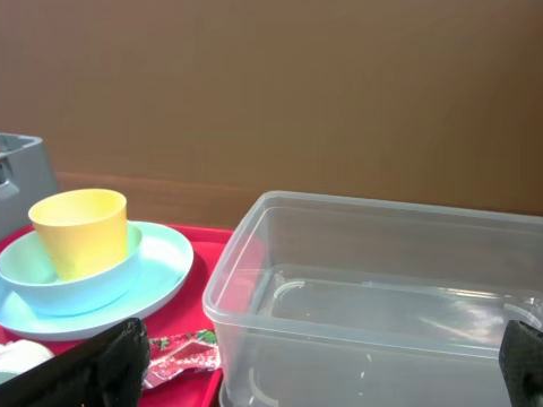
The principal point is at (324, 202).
Output the position of the small yellow cup minus the position of the fingertips, along camera axes x forward, y left, z up, in inches.

(9.1, 8.3, -0.5)

